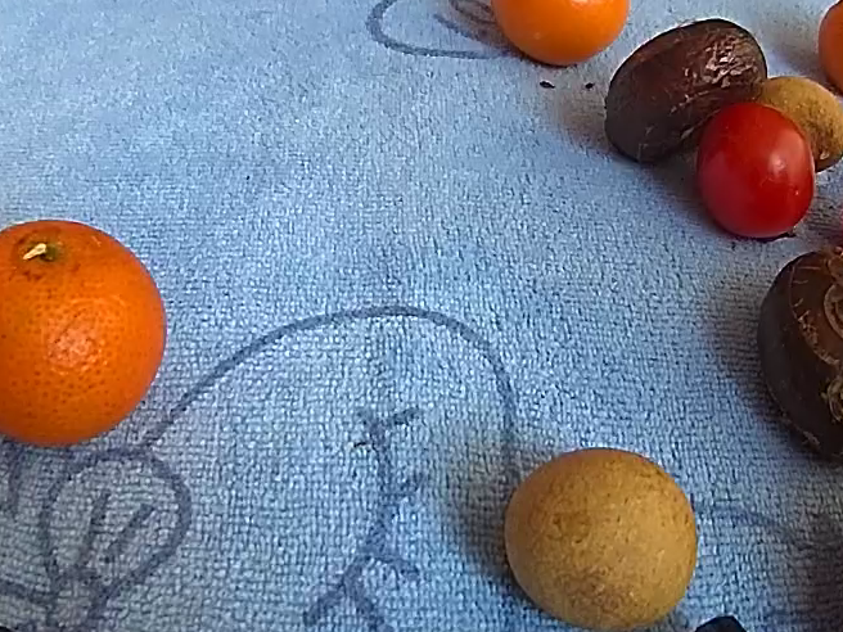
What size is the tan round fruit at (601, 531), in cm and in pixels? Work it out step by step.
Physical size ≈ 2.5 cm
Opposite edges: (601, 448), (601, 630)
Size in pixels = 630 - 448 = 182 px
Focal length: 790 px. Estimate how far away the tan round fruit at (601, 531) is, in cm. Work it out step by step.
Depth = focal length × physical size / size in pixels = 790 × 2.5 / 182 = 10.9 cm
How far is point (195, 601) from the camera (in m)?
0.115
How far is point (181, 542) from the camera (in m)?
0.122
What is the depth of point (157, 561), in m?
0.119
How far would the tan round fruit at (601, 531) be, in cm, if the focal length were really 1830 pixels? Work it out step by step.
Depth = focal length × physical size / size in pixels = 1830 × 2.5 / 182 = 25.1 cm
